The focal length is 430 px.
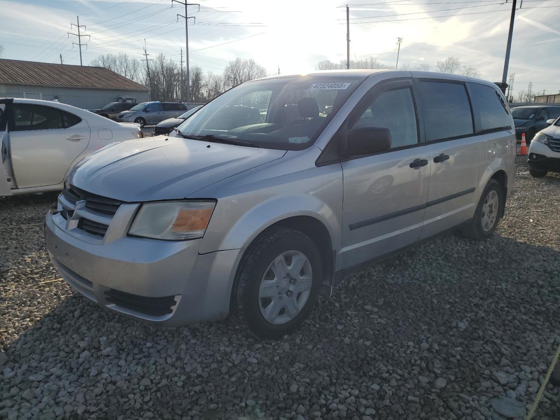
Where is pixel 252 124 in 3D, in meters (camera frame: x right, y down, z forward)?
(-0.22, -0.70, 3.47)

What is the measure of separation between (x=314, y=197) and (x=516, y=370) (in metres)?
1.63

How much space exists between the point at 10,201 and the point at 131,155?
453cm

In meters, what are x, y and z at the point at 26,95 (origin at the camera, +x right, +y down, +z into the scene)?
(-21.48, -9.75, 36.31)

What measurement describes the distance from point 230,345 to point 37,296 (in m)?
1.70

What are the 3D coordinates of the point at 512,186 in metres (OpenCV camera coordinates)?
(2.86, -0.29, 5.25)

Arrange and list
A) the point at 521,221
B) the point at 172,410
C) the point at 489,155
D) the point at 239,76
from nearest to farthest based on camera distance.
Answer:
1. the point at 172,410
2. the point at 489,155
3. the point at 521,221
4. the point at 239,76

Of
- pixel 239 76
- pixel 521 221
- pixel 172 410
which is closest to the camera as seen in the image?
pixel 172 410

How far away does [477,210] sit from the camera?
4.68m

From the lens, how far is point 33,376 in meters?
2.46

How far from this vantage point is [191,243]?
2.34m

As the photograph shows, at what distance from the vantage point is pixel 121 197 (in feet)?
8.01

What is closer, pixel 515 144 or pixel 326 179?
pixel 326 179

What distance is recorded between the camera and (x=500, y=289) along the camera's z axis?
12.3ft

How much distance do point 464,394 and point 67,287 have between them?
120 inches

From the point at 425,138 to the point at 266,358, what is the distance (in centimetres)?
229

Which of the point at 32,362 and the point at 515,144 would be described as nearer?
the point at 32,362

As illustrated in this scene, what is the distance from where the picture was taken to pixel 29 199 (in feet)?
21.6

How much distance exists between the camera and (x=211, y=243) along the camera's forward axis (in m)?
2.38

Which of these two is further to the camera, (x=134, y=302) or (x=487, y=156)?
(x=487, y=156)

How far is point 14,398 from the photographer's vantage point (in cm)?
228

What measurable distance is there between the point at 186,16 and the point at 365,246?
155 feet

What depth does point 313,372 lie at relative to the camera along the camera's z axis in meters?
2.56
